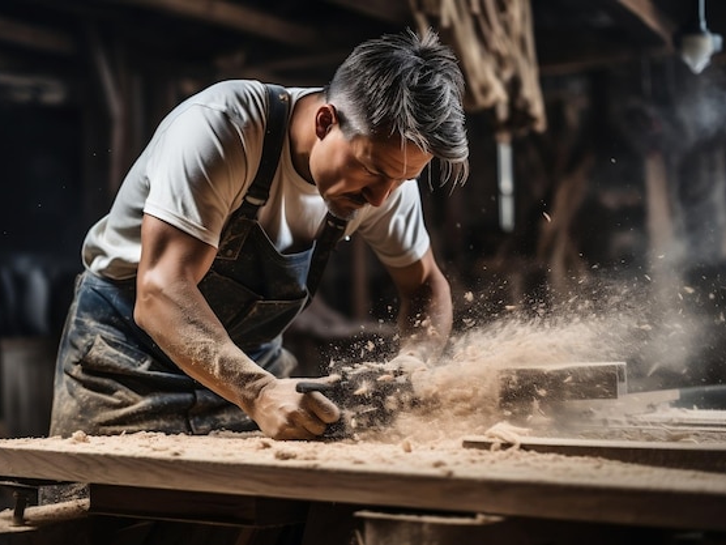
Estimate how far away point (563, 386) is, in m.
2.762
